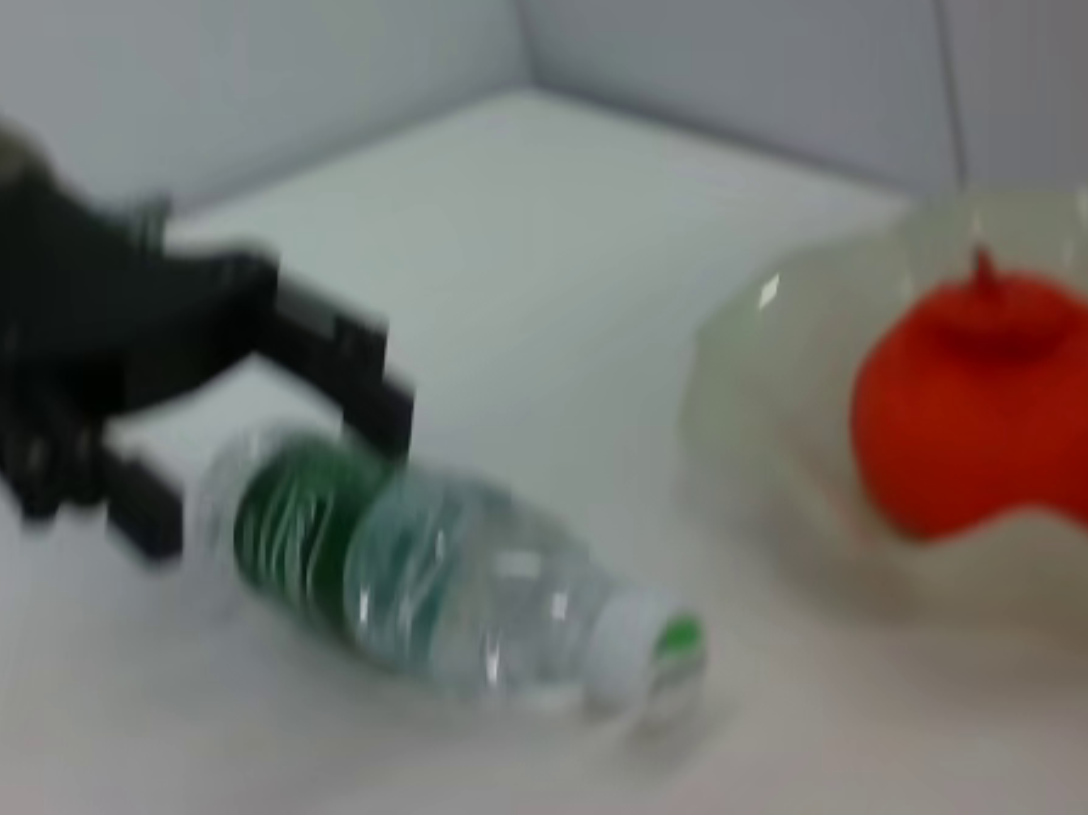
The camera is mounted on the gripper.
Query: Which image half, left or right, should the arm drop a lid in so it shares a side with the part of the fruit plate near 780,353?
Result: right
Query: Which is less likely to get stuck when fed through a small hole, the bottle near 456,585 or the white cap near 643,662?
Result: the white cap
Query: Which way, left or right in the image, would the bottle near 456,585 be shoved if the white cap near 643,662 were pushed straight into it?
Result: left
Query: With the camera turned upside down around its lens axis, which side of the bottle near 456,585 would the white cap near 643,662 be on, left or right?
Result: left
